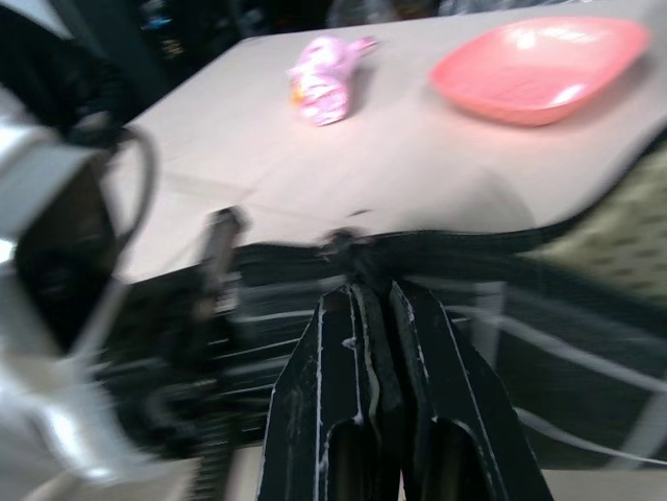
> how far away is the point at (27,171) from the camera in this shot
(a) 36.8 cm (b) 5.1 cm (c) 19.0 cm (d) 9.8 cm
d
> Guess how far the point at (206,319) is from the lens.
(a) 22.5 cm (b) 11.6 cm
b
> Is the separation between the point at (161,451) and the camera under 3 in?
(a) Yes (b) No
b
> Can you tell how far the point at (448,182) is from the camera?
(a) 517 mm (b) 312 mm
b
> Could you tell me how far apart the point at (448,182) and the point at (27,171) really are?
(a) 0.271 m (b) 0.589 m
a
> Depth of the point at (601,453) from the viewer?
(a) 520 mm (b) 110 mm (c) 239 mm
b
